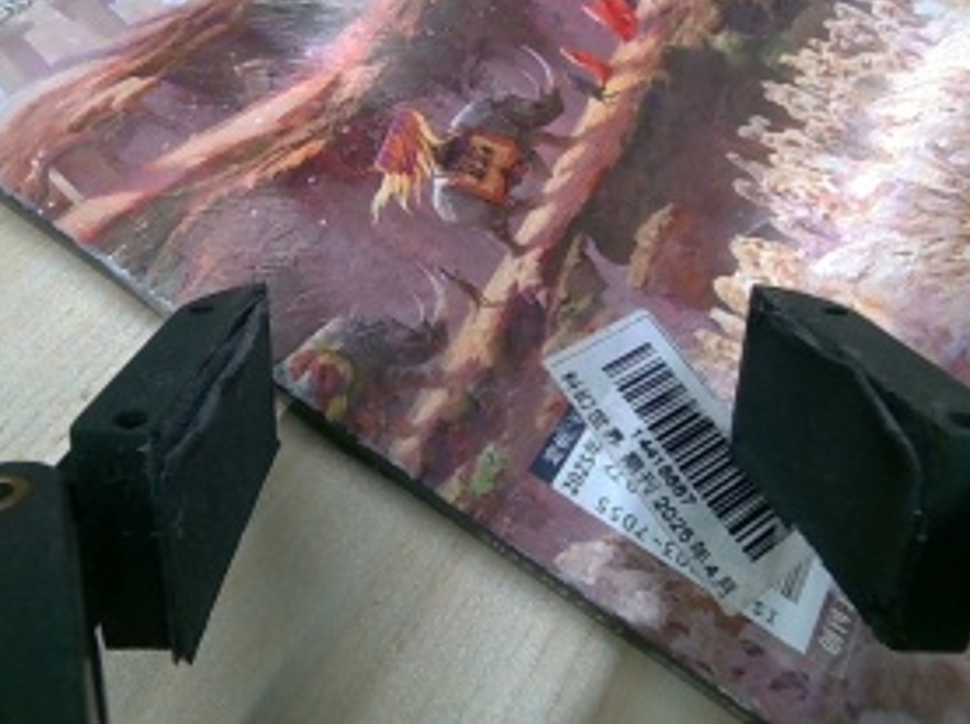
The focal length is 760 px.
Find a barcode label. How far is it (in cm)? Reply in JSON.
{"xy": [653, 414], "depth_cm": 10.9}
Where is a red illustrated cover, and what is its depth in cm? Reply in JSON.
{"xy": [509, 113], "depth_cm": 13.4}
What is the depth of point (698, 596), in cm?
9.8
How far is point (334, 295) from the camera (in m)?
0.112
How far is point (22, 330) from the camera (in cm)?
11.2
